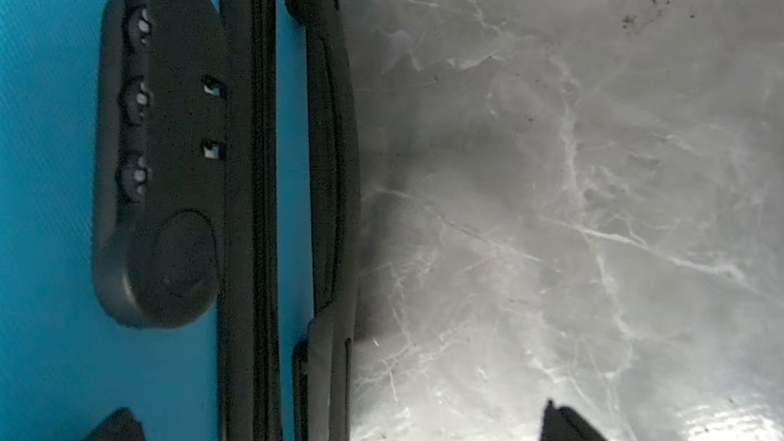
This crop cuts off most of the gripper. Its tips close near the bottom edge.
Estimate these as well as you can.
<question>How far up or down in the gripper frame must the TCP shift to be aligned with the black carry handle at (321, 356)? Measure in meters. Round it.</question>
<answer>0.03 down</answer>
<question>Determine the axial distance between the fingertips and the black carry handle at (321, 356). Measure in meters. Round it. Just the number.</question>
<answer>0.05</answer>
